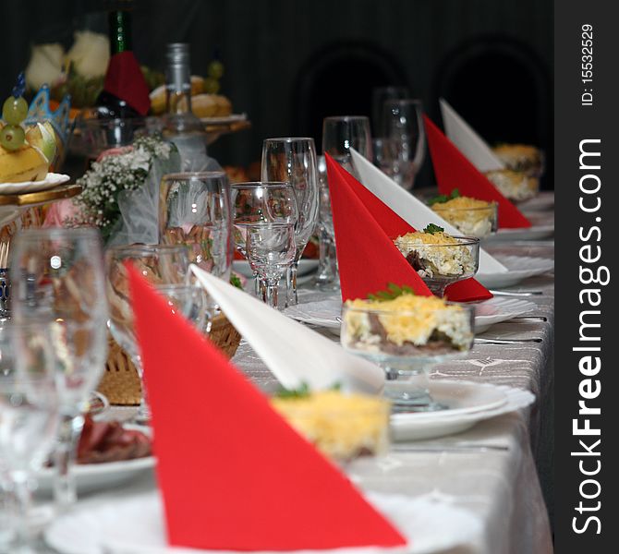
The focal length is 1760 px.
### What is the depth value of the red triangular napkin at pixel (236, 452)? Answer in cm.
Maybe 108.3 centimeters.

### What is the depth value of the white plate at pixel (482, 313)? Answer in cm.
Maybe 172.4 centimeters.

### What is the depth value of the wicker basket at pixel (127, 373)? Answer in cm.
Maybe 141.4 centimeters.

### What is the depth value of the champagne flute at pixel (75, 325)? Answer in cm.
Maybe 112.8 centimeters.

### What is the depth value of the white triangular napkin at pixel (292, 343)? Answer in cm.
Maybe 129.1 centimeters.

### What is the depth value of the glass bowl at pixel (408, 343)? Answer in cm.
Maybe 129.5 centimeters.

